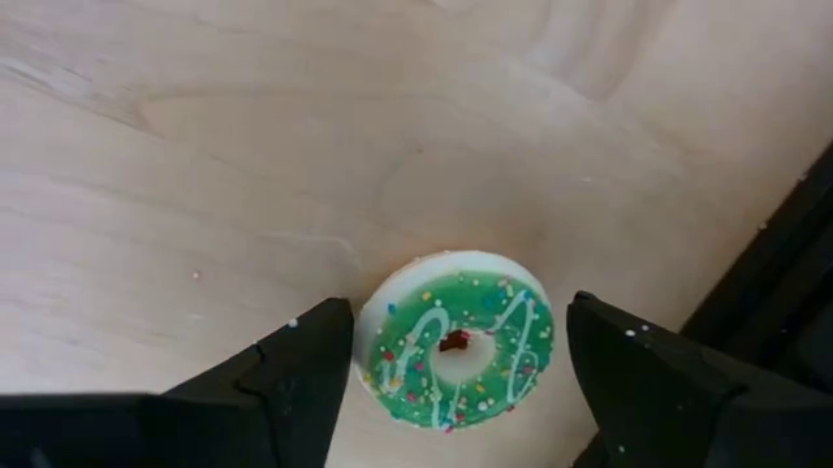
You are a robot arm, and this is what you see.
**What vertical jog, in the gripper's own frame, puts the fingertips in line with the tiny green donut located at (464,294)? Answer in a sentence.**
The gripper's vertical error to the tiny green donut, expressed in its own frame, is 1.1 cm up.

